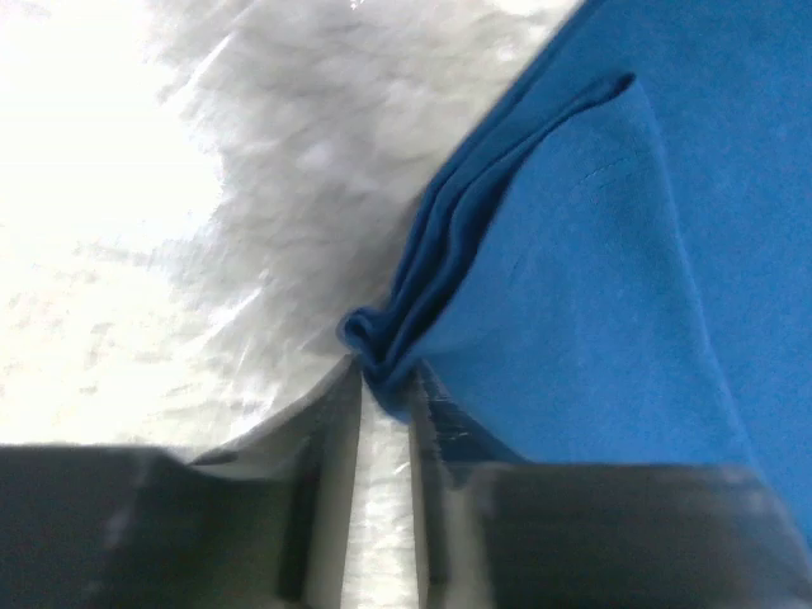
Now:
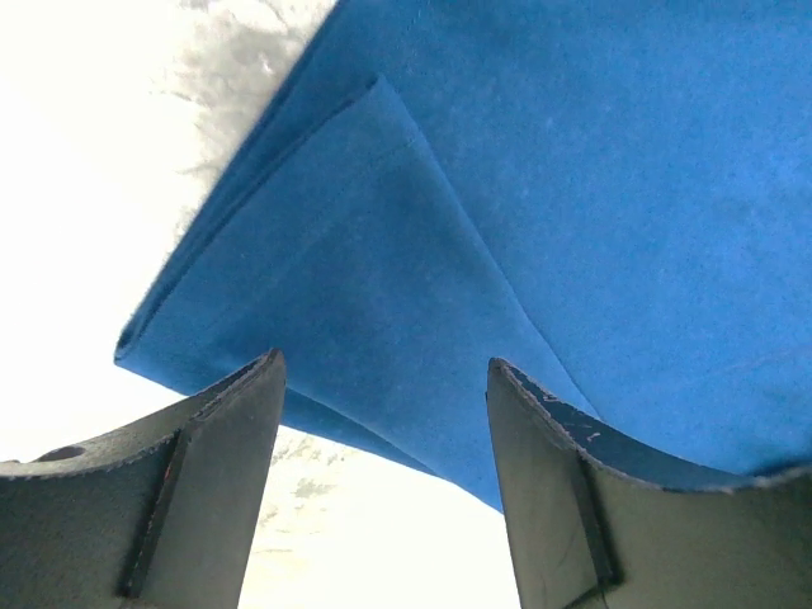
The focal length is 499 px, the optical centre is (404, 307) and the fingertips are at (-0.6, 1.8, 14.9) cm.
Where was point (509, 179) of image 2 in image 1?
[723, 191]
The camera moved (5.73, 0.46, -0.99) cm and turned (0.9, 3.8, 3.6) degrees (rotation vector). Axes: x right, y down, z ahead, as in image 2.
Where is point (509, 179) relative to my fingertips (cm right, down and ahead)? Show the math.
In image 1: (723, 191)
Lens distortion: small
With the camera's turn undone = (723, 191) rotated by (-0.9, -3.8, -3.6) degrees = (670, 186)
Shift in x = 670 - 509 = 161 px
Pixels from centre = 670 - 404 = 266 px
Depth = (focal length * move right - pixels from centre * move ahead) / shift = (499 * 5.73 - 266 * (-0.99)) / 161 = (2859.27 - (-263.34)) / 161 = 3122.61 / 161 = 19.4 cm
Right of the camera = (x - centre x) * depth / focal length = (509 - 404) * 19.4 / 499 = 4.1 cm
Down from the camera = (y - centre y) * depth / focal length = (179 - 307) * 19.4 / 499 = -5.0 cm
From the fingertips = (right, down, depth) - fingertips = (4.1, -5.0, 19.4) - (-0.6, 1.8, 14.9) = (4.7, -6.8, 4.5) cm
Is that point where the fingertips would close? no
